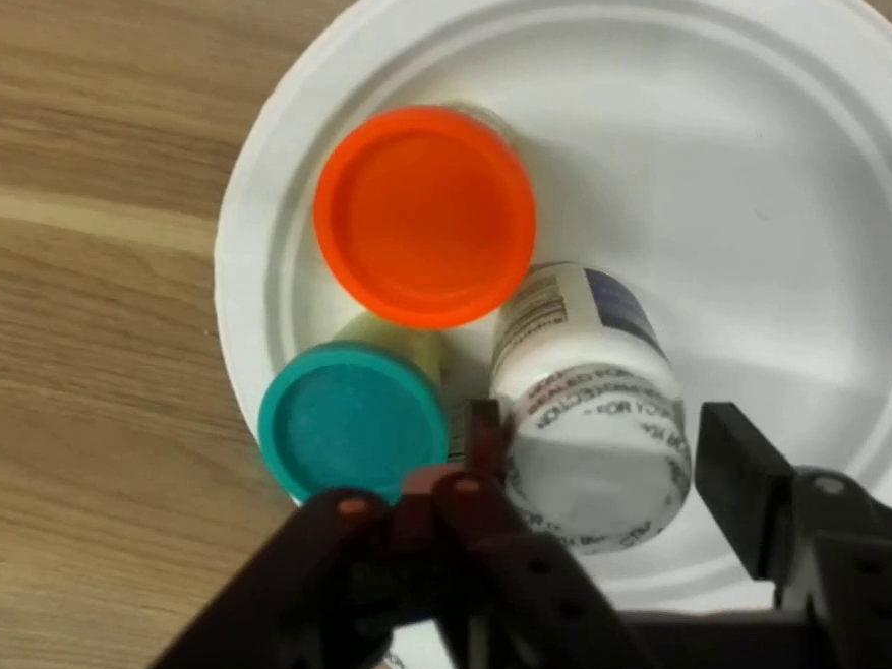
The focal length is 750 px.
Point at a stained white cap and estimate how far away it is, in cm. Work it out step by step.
Pixel: (597, 481)
Endpoints: (598, 364), (598, 552)
Size in the image = 552 - 364 = 188 px
Actual size ≈ 4.1 cm
Distance from the camera = focal length × actual size / size in the image = 750 × 4.1 / 188 = 16.4 cm
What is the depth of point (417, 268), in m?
0.169
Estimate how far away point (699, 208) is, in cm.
20.9
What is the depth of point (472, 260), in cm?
16.7
